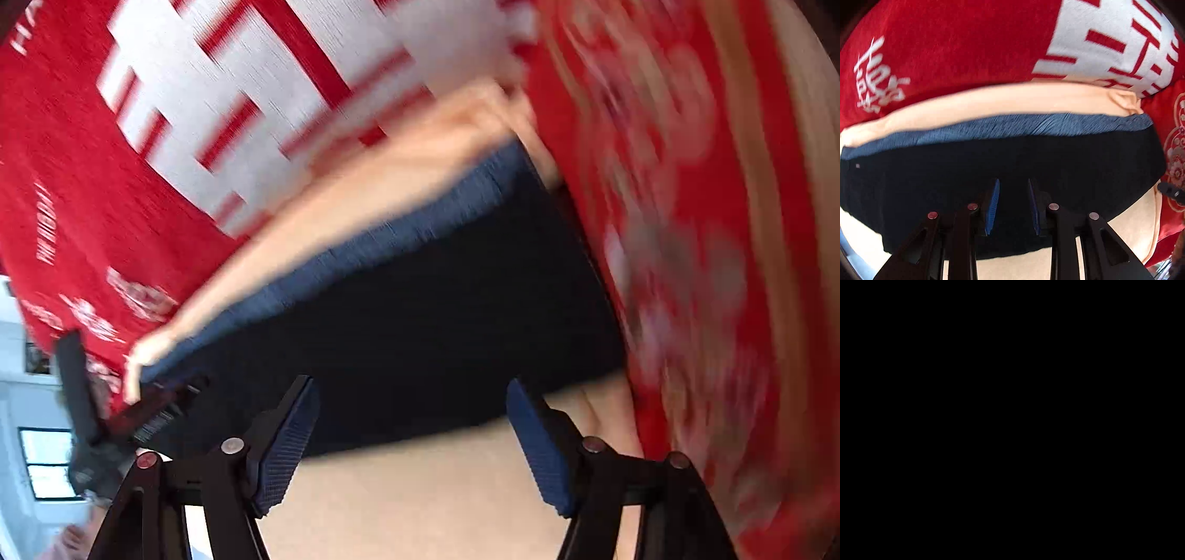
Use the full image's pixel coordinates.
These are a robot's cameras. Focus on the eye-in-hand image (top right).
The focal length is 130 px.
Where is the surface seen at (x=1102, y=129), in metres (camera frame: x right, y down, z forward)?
(0.146, -0.029, 0.182)

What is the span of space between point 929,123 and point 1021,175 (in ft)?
0.544

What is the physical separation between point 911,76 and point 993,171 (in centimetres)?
17.7

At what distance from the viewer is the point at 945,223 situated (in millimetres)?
69

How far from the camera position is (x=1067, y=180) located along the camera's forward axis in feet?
0.528

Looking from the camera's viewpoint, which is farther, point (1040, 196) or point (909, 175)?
point (909, 175)

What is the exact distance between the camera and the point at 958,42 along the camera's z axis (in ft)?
0.342

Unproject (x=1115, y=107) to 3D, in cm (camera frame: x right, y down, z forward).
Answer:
(20.1, -7.8, 19.7)

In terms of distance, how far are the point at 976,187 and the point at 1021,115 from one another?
0.109 meters

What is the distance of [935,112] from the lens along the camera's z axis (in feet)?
0.611

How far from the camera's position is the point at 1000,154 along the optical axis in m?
0.165

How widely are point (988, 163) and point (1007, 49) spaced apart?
140 millimetres

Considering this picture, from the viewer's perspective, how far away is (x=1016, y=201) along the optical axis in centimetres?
15.0

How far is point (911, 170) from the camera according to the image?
15.0 cm

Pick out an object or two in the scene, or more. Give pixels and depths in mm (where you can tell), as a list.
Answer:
- pants (991,172): 158 mm
- red fabric (1172,120)
- plush red blanket (952,38)
- smooth peach cloth (1002,99): 187 mm

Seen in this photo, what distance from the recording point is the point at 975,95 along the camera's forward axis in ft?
0.613

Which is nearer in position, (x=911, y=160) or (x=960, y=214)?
(x=960, y=214)
